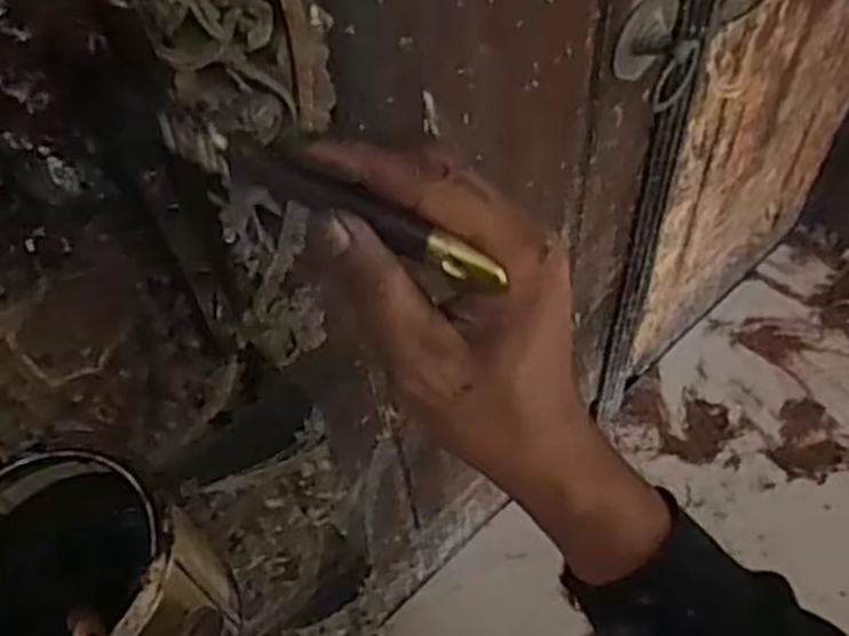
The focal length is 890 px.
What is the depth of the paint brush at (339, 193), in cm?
31.1
